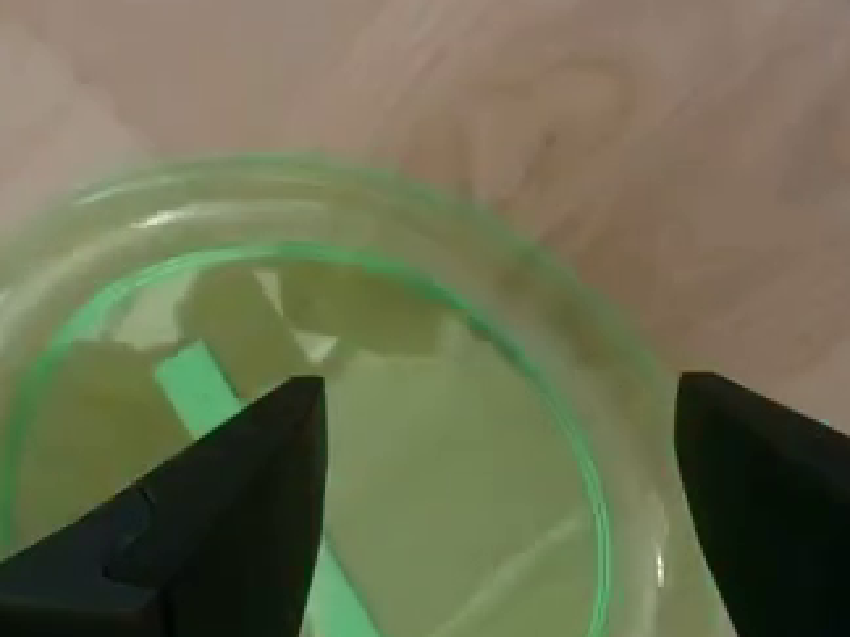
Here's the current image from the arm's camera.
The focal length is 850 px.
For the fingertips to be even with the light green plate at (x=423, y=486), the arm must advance four centimetres.
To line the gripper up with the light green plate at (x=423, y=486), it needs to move one centimetre to the left.
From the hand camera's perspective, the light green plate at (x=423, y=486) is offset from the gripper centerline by four centimetres down.
